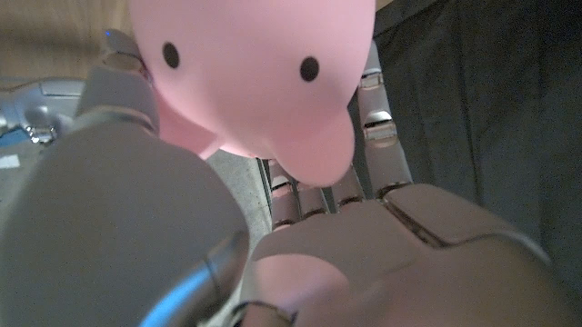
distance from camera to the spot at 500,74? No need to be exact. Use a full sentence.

In camera coordinates, the spot at 500,74 has a depth of 40 cm.

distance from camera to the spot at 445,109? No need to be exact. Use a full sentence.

In camera coordinates, the spot at 445,109 has a depth of 47 cm.

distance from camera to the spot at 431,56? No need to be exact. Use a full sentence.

In camera coordinates, the spot at 431,56 has a depth of 46 cm.

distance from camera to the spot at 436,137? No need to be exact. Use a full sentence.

In camera coordinates, the spot at 436,137 has a depth of 49 cm.

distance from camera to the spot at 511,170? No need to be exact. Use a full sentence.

In camera coordinates, the spot at 511,170 has a depth of 43 cm.

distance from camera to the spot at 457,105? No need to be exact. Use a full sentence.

In camera coordinates, the spot at 457,105 has a depth of 45 cm.

